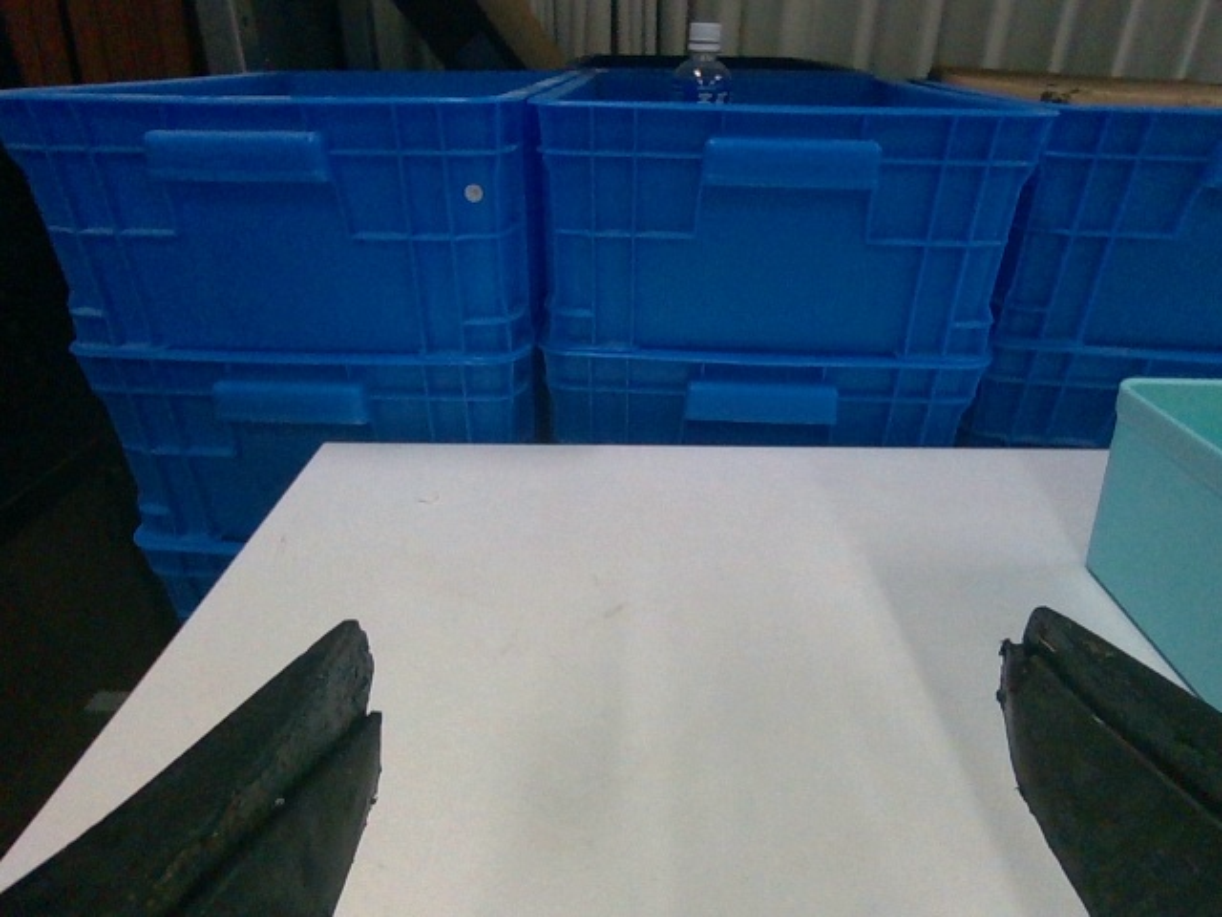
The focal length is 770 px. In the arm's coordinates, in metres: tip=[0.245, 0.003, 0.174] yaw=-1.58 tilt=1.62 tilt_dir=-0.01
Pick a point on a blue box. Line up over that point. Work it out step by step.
Blue box: pixel (829, 211)
Going straight down, the gripper lands: below the picture
Offset right in the picture ≈ 0.119 m
Offset up in the picture ≈ 0.427 m
Picture right, in the arm's axes = (cos(yaw), sin(yaw)) = (cos(-1.58), sin(-1.58)) = (-0.009, -1.000)
Picture up, in the arm's axes = (-sin(yaw), cos(yaw)) = (1.000, -0.009)
Move = offset right * picture right + offset up * picture up = 0.119 * (-0.009, -1.000) + 0.427 * (1.000, -0.009) = (0.426, -0.123) m
Target = tip + move = (0.245, 0.003) + (0.426, -0.123) = (0.671, -0.120) m
Distance to move = sqrt(0.426^2 + (-0.123)^2) = 0.443 m
Lined up before moving (within 0.02 m)? 0.443 >= 0.02, so no
